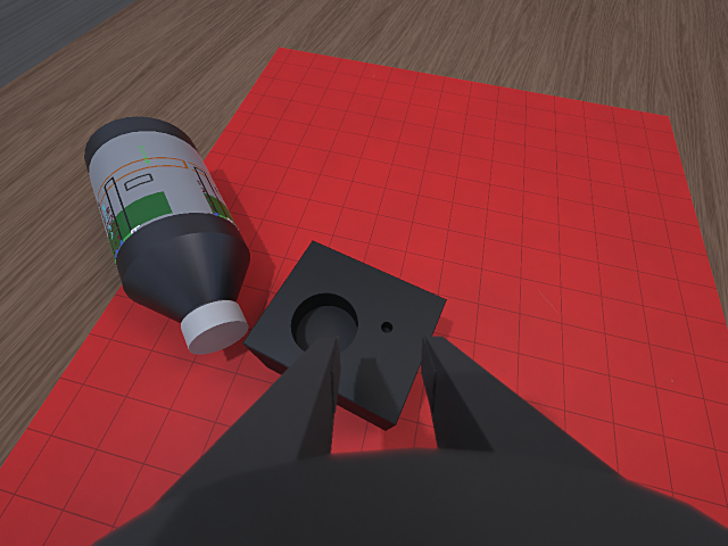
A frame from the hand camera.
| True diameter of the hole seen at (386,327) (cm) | 0.6 |
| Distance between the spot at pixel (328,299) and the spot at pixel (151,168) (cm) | 12.1 |
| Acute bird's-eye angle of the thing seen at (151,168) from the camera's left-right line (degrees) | 59 |
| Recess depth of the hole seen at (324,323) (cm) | 1.7 |
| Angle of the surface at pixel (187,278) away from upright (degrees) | 55 |
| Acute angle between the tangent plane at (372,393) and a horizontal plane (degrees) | 0 |
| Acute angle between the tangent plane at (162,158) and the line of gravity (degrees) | 65 |
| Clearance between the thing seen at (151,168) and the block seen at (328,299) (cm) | 1.1 |
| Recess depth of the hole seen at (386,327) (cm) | 0.9 |
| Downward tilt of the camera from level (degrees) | 62 |
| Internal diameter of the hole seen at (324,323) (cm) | 3.2 |
